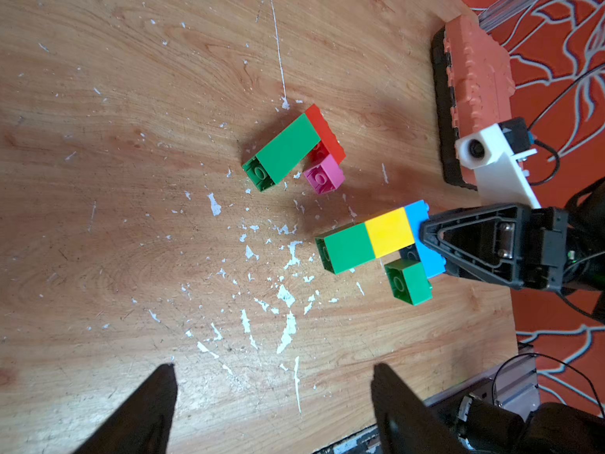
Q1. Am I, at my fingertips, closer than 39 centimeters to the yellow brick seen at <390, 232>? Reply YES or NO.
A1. YES

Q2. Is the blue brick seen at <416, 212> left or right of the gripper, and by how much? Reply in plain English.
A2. 12.8 centimeters to the right to line up with the blue brick seen at <416, 212>.

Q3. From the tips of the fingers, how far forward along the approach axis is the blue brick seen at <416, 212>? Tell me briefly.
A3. About 15.3 centimeters.

